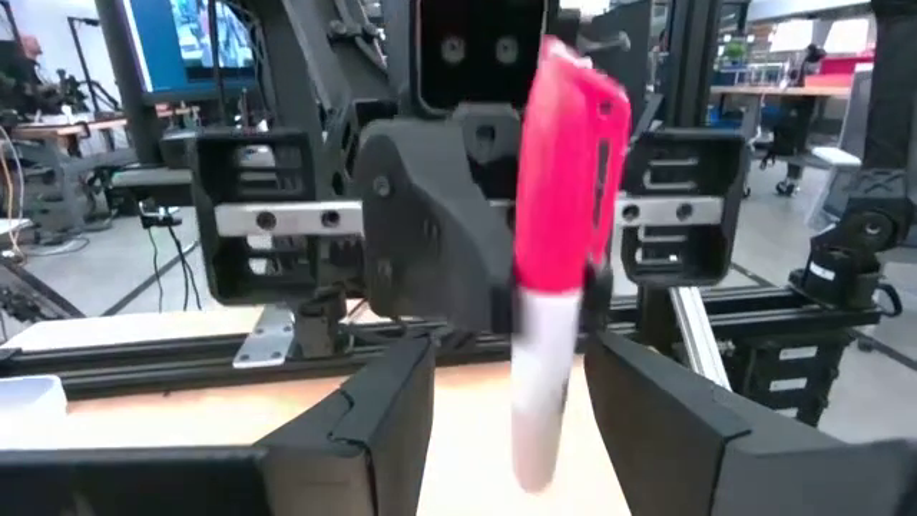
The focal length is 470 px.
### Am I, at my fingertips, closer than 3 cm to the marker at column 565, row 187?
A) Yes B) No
B

